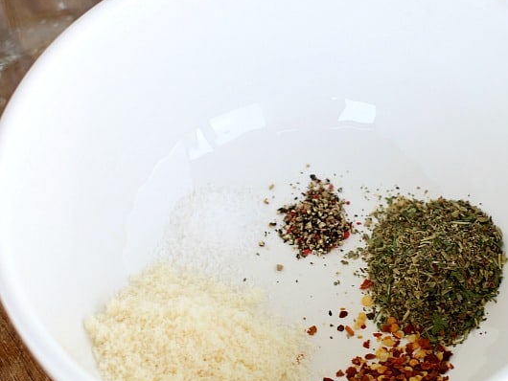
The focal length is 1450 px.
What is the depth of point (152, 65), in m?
0.518
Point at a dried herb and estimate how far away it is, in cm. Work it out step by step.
Location: (432, 264)
Endpoints: (394, 197), (469, 331)
Apparent span = sqrt((469 - 394)^2 + (331 - 197)^2) = 154 px
Real span ≈ 5.2 cm
Distance = focal length * real span / apparent span = 1450 * 5.2 / 154 = 49.0 cm
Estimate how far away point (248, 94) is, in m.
0.541
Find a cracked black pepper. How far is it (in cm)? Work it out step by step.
Location: (315, 219)
Endpoints: (298, 257), (331, 182)
Apparent span = sqrt((331 - 298)^2 + (257 - 182)^2) = 82 px
Real span ≈ 2.9 cm
Distance = focal length * real span / apparent span = 1450 * 2.9 / 82 = 51.3 cm
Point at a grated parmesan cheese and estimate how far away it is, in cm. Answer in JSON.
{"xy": [198, 351], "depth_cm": 46.5}
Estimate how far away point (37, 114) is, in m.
0.471
